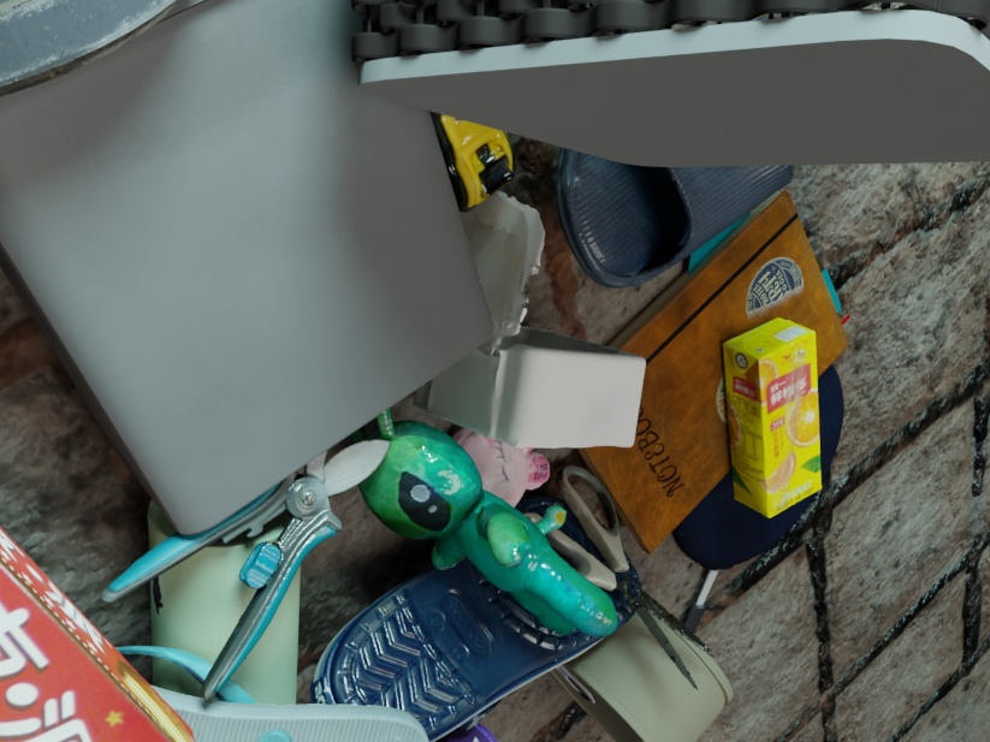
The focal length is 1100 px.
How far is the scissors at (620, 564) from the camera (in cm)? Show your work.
Edge pixels: (562, 471), (698, 690)
Physical size parallel to the image plane ≈ 16.6 cm
Size in pixels = √((698 − 562)² + (690 − 471)²) = 258 px
Distance from the camera = focal length × physical size / size in pixels = 1100 × 16.6 / 258 = 70.8 cm
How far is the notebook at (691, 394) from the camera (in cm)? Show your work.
Edge pixels: (814, 253), (599, 479)
Physical size parallel to the image plane ≈ 22.5 cm
Size in pixels = √((814 − 599)² + (479 − 253)²) = 312 px
Distance from the camera = focal length × physical size / size in pixels = 1100 × 22.5 / 312 = 79.3 cm
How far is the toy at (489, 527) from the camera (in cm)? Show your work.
Edge pixels: (374, 470), (618, 624)
Physical size parallel to the image plane ≈ 15.8 cm
Size in pixels = √((618 − 374)² + (624 − 470)²) = 289 px
Distance from the camera = focal length × physical size / size in pixels = 1100 × 15.8 / 289 = 60.1 cm
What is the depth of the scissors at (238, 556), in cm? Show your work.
Edge pixels: (360, 441), (263, 702)
Physical size parallel to the image plane ≈ 13.0 cm
Size in pixels = √((360 − 263)² + (702 − 441)²) = 278 px
Distance from the camera = focal length × physical size / size in pixels = 1100 × 13.0 / 278 = 51.4 cm
